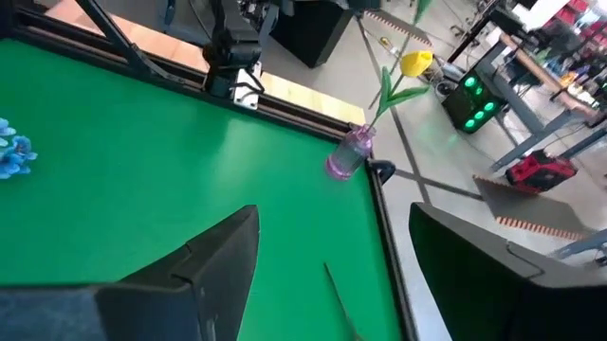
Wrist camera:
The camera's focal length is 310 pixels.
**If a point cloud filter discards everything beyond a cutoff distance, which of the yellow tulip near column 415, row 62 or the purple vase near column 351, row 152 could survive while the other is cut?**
the yellow tulip

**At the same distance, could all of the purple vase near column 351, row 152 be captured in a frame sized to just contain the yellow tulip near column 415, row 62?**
no

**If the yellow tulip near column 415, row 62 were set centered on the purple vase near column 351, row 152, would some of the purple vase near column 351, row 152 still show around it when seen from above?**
yes

